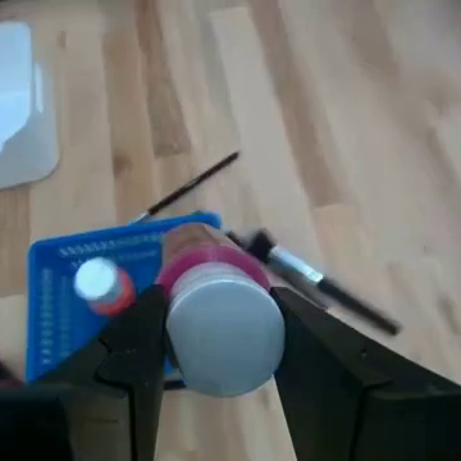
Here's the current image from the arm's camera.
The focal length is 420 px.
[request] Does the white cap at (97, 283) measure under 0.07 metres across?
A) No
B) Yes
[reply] B) Yes
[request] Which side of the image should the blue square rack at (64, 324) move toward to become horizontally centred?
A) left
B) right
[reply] B) right
